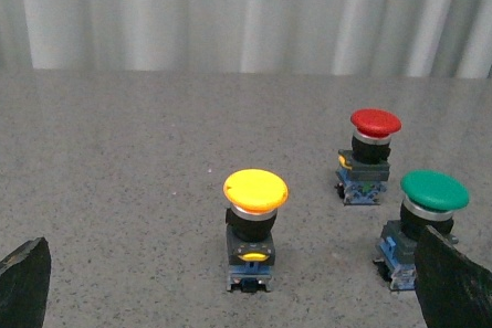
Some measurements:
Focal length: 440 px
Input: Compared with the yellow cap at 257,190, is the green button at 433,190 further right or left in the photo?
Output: Right.
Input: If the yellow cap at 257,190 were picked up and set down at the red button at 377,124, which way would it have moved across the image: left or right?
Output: Right.
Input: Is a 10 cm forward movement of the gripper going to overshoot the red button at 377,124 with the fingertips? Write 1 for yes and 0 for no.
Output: 0
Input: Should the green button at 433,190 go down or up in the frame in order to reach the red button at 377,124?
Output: Up.
